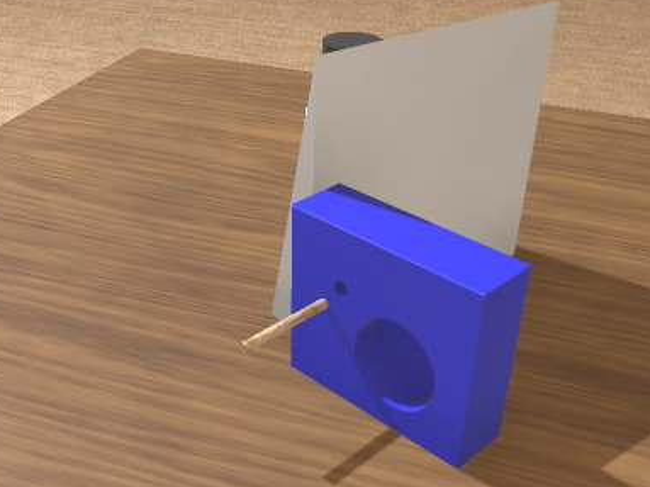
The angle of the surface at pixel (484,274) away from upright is 90 deg.
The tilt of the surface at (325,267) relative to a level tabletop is 90 deg.
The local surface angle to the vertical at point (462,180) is 0 deg.
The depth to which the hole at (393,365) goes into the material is 1.8 cm.
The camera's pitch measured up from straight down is 61 deg.
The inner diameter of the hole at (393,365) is 4.2 cm.
